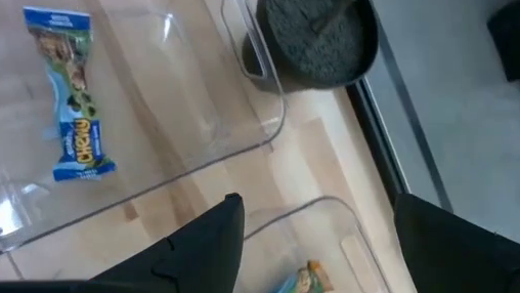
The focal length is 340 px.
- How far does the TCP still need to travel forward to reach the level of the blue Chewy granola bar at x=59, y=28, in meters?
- 0.175 meters
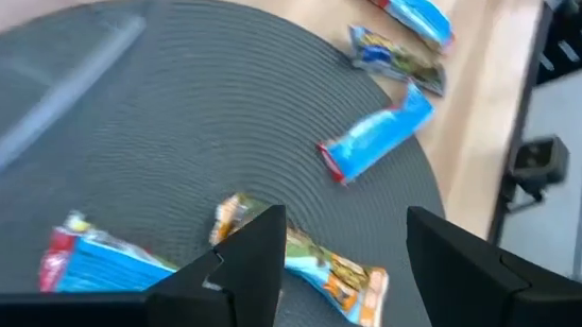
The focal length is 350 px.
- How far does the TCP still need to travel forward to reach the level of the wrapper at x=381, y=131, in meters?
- 0.170 meters
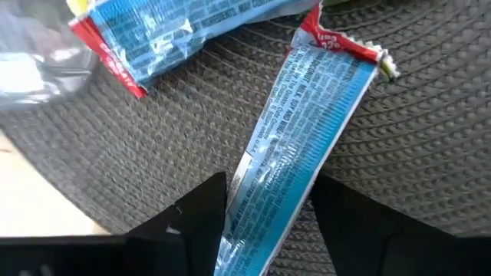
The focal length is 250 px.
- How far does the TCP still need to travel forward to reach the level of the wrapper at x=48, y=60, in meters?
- 0.014 meters
